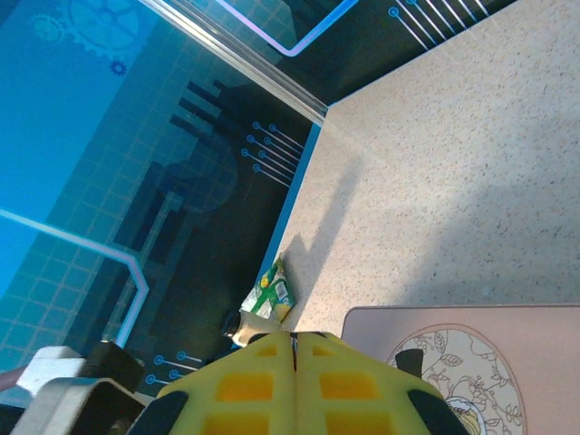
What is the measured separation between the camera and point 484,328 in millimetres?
251

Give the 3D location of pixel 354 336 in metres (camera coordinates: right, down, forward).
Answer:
(0.063, 0.114, 0.350)

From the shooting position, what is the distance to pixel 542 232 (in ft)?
1.085

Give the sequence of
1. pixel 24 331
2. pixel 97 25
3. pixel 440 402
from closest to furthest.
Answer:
pixel 440 402
pixel 24 331
pixel 97 25

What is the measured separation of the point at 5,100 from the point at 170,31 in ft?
1.100

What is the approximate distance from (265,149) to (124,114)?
0.306 meters

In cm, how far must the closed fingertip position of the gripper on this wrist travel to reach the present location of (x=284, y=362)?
2.0

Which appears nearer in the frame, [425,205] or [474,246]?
[474,246]

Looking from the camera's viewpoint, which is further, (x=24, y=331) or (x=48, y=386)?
(x=24, y=331)

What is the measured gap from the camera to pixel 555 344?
8.39 inches

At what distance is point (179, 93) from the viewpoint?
742 mm

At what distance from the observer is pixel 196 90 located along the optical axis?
2.495 feet

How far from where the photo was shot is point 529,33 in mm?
447

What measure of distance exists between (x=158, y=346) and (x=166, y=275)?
136 millimetres

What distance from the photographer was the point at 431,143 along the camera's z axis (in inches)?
19.98

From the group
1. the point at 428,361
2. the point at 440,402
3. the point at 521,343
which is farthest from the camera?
the point at 428,361

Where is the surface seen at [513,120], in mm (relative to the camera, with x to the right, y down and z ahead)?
(259, -117, 410)

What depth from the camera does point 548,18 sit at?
1.419 feet

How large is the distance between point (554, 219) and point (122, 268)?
0.661 metres

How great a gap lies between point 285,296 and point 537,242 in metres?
0.385

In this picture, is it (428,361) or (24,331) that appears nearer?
(428,361)

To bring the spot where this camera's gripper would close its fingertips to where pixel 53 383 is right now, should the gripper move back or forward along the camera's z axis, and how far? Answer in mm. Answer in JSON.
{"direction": "forward", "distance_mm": 28}

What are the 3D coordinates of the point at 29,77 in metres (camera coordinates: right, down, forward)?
(-0.455, -0.250, 0.610)

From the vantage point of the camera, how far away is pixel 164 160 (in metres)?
0.717

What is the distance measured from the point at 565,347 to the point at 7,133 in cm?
77.6

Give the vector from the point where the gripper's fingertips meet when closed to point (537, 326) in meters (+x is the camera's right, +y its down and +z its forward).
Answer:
(0.156, 0.033, 0.131)

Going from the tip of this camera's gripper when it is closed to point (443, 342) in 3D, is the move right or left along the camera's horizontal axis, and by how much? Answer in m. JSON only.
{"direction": "right", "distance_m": 0.116}
